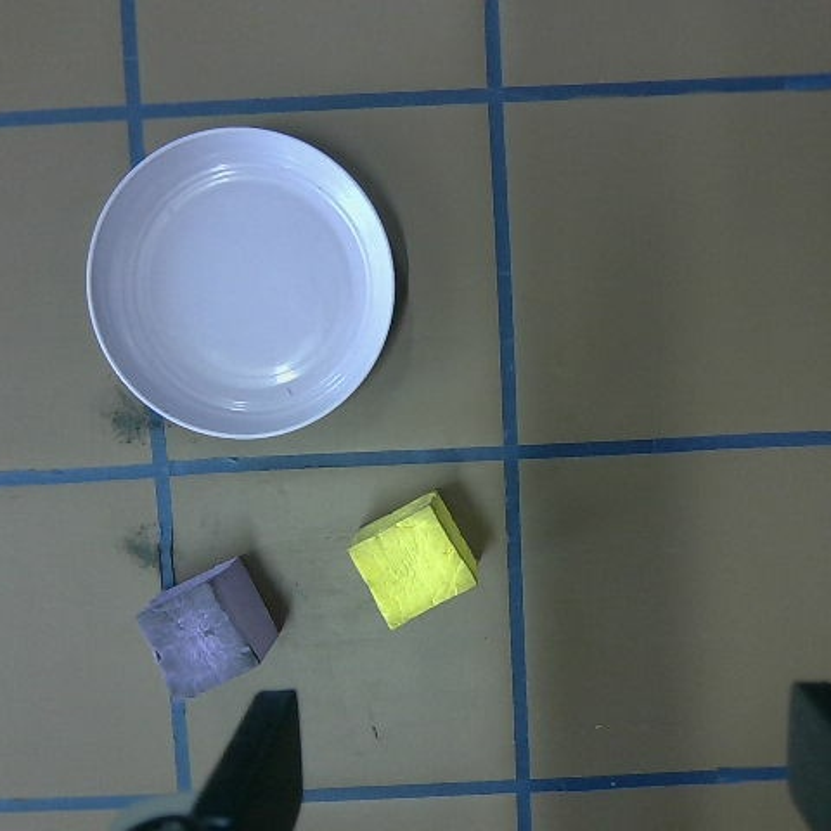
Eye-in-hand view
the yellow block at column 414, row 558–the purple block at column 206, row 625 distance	5 in
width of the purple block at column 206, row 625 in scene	3 in
